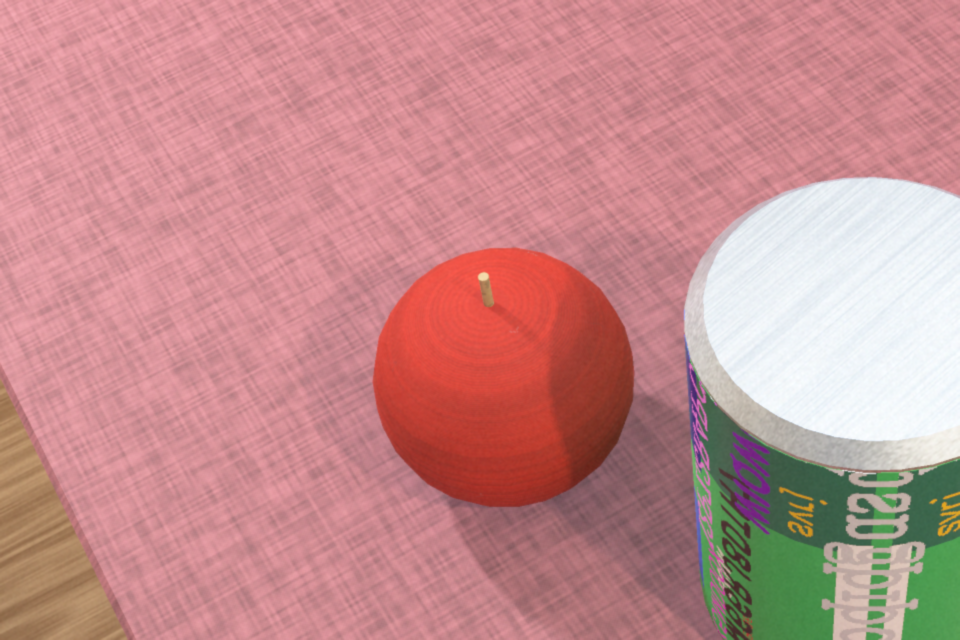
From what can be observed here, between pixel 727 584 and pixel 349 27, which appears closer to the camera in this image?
pixel 727 584

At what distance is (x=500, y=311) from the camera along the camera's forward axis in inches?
17.00

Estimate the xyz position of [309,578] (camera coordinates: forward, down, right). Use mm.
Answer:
(464, 67, -44)

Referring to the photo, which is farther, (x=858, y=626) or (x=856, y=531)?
(x=858, y=626)

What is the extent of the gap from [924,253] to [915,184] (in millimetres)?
19

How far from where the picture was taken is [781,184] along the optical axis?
0.53 metres

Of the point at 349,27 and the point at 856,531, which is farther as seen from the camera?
the point at 349,27

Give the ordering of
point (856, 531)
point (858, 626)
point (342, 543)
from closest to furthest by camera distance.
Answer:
1. point (856, 531)
2. point (858, 626)
3. point (342, 543)

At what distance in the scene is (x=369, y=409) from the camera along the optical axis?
1.623 ft

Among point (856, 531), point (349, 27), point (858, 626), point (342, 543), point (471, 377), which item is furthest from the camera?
point (349, 27)

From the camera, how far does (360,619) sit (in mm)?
455

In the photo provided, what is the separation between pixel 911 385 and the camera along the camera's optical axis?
1.132 feet

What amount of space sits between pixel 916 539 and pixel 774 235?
0.222ft

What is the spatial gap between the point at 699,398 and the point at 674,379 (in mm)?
124

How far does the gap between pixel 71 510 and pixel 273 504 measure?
0.184ft

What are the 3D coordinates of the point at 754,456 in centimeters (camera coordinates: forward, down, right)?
(35.4, 2.7, 5.4)

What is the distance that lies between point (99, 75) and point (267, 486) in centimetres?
17.8

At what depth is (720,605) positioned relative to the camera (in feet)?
1.38

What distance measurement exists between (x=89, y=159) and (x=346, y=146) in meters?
0.08

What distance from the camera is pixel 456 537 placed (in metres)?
0.47

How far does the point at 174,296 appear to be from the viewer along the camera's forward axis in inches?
20.82

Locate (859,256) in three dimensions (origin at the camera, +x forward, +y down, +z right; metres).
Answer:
(0.366, -0.013, 0.077)

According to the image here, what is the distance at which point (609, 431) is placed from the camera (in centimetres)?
44.2
